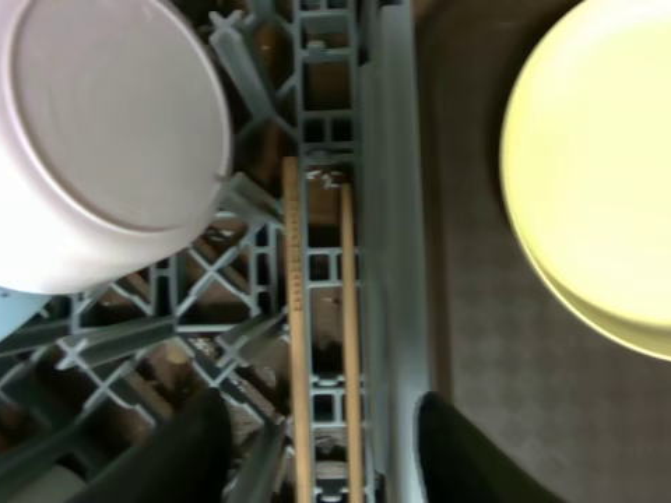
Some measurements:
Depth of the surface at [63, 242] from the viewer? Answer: Approximately 13.0 cm
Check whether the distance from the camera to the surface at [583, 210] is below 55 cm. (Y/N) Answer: Y
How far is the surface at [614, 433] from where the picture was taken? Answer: Approximately 22.7 cm
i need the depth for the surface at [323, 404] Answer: Approximately 21.9 cm
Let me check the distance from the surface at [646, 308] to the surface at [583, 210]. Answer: Approximately 5.7 cm
